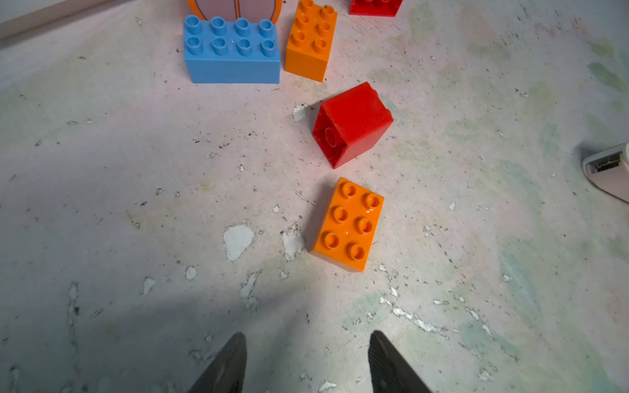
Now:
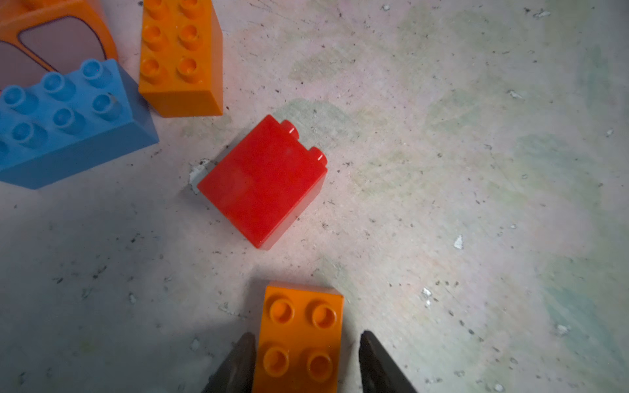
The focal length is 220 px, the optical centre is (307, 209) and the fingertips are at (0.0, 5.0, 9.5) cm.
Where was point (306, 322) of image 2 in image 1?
[361, 201]
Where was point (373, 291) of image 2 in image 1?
[394, 216]
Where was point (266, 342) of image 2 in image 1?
[336, 204]
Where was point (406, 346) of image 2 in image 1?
[408, 255]
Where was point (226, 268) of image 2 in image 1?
[305, 171]
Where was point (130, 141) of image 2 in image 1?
[266, 75]
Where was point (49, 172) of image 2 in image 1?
[212, 74]
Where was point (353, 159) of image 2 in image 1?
[397, 136]
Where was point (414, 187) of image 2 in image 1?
[431, 165]
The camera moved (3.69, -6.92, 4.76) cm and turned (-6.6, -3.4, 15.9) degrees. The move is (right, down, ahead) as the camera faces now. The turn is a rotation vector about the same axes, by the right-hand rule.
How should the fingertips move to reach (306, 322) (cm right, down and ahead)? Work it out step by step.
Same point in image 1: (361, 201)
Lens distortion: small
Without the rotation = (361, 201) rotated by (6.6, 3.4, -15.9) degrees = (368, 159)
Shift in y = 159 - 322 = -163 px
Pixels from centre = 159 - 209 = -50 px
Depth = (focal length * move down - pixels from centre * move ahead) / shift = (220 * (-6.92) - (-50) * 4.76) / (-163) = (-1522.4 - (-238)) / (-163) = -1284.4 / (-163) = 7.9 cm
Right of the camera ~ 0.0 cm
Down from the camera ~ 3.7 cm
Offset = (right, down, depth) - fingertips = (0.0, 3.7, 7.9) - (0.0, 5.0, 9.5) = (0.0, -1.3, -1.6) cm
Would closing now pinch that exact spot? no
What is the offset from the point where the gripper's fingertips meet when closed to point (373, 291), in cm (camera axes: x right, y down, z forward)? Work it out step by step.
Same point in image 1: (394, 216)
Lens distortion: small
Without the rotation = (394, 216) rotated by (6.6, 3.4, -15.9) degrees = (405, 164)
Shift in y = 164 - 291 = -127 px
Pixels from centre = 164 - 209 = -45 px
Depth = (focal length * move down - pixels from centre * move ahead) / shift = (220 * (-6.92) - (-45) * 4.76) / (-127) = (-1522.4 - (-214.2)) / (-127) = -1308.2 / (-127) = 10.3 cm
Right of the camera ~ 3.1 cm
Down from the camera ~ 3.6 cm
Offset = (right, down, depth) - fingertips = (3.1, 3.6, 10.3) - (0.0, 5.0, 9.5) = (3.1, -1.4, 0.8) cm
Would closing now pinch that exact spot? maybe
